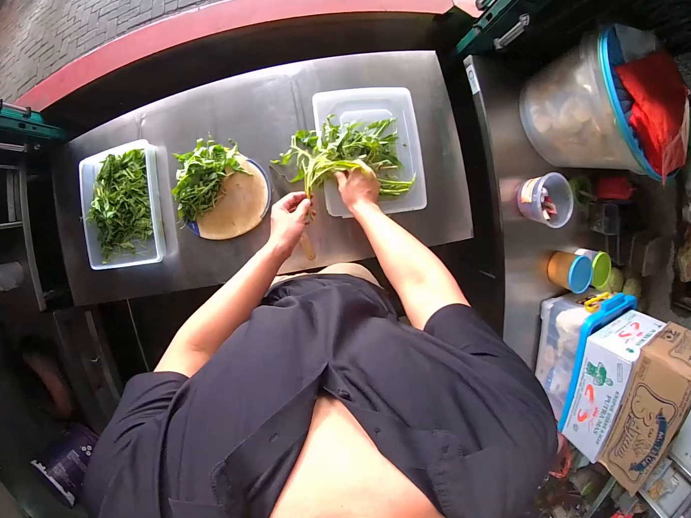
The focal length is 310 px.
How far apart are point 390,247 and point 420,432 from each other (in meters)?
0.400

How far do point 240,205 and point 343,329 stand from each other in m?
0.555

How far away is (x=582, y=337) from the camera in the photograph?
65.8cm

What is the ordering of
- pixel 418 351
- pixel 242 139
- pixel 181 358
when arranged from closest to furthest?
1. pixel 418 351
2. pixel 181 358
3. pixel 242 139

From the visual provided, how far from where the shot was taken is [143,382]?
291 millimetres

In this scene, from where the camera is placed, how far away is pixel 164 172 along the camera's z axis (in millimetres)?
784

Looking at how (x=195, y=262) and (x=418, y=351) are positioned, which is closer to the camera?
(x=418, y=351)

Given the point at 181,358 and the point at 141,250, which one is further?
the point at 141,250

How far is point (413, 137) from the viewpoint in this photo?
31.44 inches

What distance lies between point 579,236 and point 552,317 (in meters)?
0.322

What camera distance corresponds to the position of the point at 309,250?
81.8 centimetres

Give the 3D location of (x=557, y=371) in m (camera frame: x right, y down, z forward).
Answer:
(0.730, 0.383, 0.822)

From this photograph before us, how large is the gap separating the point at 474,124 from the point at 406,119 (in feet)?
1.311

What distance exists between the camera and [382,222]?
0.615m

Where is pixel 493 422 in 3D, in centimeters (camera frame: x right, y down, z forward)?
(12.5, 13.4, 20.8)

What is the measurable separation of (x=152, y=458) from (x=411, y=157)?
2.749ft

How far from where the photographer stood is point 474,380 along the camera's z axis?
25.0 cm

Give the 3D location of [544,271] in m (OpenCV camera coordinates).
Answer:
(0.663, 0.046, 0.871)

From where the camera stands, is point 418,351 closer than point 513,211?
Yes

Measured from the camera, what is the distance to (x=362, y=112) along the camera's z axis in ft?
2.543

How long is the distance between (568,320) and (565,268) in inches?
6.52

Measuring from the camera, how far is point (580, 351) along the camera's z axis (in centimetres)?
66.4

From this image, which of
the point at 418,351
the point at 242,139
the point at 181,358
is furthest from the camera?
the point at 242,139
